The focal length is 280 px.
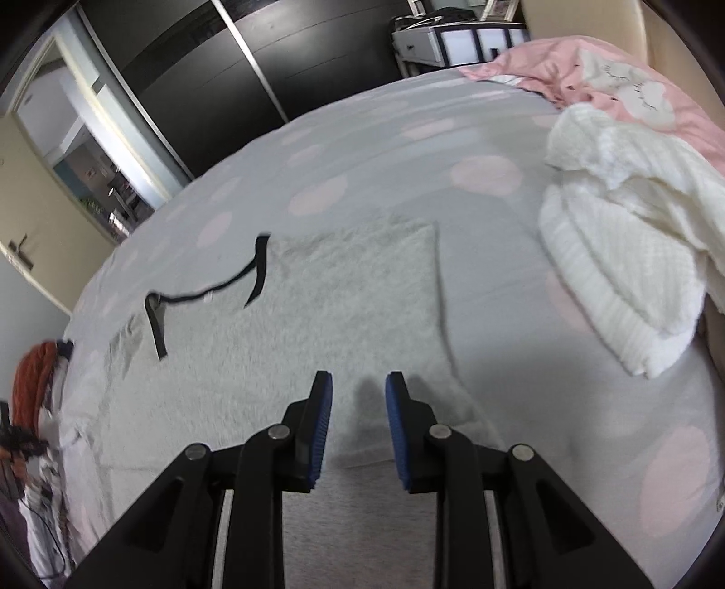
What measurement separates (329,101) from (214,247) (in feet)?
4.574

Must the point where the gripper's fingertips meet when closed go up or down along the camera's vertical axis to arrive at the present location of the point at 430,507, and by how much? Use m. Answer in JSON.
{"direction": "down", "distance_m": 0.063}

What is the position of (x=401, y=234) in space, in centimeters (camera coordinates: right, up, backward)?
(3.5, 5.4, -21.2)

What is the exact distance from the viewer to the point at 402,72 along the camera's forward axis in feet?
3.602

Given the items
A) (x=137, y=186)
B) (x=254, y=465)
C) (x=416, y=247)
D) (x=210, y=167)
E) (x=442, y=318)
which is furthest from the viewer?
(x=137, y=186)

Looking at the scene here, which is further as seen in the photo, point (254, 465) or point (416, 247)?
point (416, 247)

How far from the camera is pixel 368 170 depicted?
0.287 metres

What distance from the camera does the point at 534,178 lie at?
195mm

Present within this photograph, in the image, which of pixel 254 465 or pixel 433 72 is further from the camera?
pixel 433 72

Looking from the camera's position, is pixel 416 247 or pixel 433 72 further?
pixel 433 72

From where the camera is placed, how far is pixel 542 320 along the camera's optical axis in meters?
0.136

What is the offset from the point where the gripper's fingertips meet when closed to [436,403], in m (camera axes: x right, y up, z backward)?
(0.040, -0.015, -0.005)

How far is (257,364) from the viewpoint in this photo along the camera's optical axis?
19.2cm

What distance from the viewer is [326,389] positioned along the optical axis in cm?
10.7

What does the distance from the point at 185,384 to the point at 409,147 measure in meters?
0.348

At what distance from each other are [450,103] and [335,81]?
4.029 feet

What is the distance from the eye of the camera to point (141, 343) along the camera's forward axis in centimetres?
28.0

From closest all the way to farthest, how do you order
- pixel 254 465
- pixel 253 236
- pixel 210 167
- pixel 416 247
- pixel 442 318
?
pixel 254 465, pixel 442 318, pixel 416 247, pixel 253 236, pixel 210 167

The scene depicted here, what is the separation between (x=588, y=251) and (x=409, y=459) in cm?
16.0

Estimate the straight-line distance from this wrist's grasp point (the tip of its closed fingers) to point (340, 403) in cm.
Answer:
3.5

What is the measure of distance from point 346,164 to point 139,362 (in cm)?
36.1

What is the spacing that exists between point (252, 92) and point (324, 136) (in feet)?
4.049

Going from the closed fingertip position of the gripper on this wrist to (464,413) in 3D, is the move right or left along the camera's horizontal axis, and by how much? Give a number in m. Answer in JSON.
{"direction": "right", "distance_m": 0.053}

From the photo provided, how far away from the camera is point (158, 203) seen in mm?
2347

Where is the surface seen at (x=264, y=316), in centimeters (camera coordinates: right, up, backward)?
(-7.6, -1.0, -21.7)

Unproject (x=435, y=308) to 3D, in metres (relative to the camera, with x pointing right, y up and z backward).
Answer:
(0.048, -0.003, -0.166)

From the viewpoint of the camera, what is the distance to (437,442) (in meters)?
0.071
